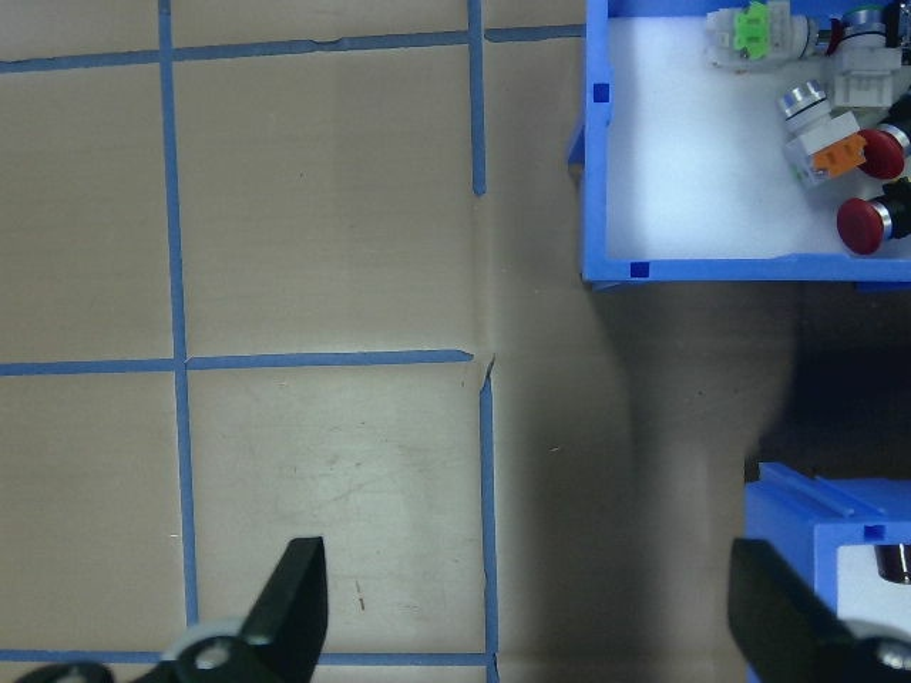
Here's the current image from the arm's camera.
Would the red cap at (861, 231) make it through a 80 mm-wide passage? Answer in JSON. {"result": true}
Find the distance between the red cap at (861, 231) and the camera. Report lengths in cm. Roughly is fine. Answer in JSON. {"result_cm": 43}
